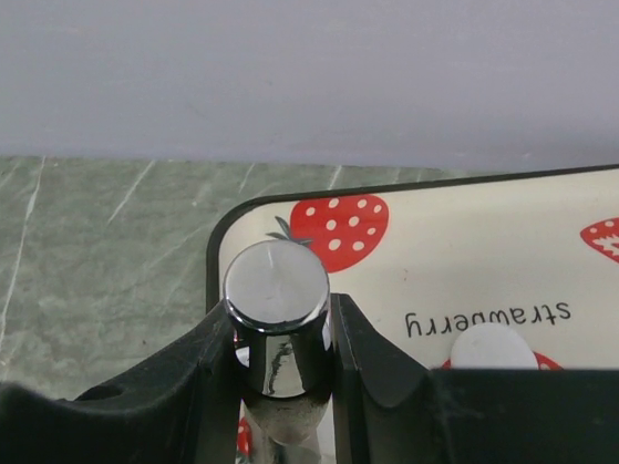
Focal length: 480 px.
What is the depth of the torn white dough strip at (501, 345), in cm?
30.1
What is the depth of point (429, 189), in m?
0.356
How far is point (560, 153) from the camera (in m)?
0.367
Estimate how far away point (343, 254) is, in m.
0.333
